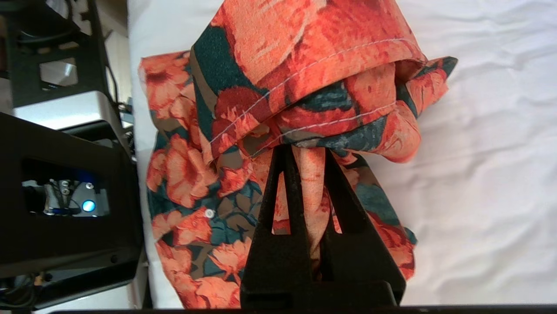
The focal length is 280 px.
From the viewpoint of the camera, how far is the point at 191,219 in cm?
39.0

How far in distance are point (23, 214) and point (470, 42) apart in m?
0.534

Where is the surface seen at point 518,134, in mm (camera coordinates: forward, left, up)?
(327, -289, 30)

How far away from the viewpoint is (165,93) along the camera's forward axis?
0.421 meters

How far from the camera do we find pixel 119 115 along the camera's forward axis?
1.660 ft

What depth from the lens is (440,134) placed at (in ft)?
1.139

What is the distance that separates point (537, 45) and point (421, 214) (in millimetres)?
261

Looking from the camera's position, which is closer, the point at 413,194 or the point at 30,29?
the point at 413,194

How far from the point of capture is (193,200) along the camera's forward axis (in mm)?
389

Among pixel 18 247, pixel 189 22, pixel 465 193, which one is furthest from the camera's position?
pixel 189 22

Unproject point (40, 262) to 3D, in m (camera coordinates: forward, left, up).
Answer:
(0.268, 0.231, -0.100)

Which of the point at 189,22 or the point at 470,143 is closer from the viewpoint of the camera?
the point at 470,143

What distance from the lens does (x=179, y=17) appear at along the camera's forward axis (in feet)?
1.528

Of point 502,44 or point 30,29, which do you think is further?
point 30,29

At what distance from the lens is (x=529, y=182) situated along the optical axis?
0.321 metres

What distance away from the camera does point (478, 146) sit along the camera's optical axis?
33.4 cm

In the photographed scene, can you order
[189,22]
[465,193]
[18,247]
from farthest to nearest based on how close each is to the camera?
[189,22] > [465,193] > [18,247]

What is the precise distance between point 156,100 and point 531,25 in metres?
0.529

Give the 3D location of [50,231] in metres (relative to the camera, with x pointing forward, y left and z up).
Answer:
(0.282, 0.233, -0.074)

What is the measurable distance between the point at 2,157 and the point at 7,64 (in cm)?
37.4

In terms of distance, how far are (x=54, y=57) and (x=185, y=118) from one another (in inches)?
12.84

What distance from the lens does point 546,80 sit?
1.093 feet
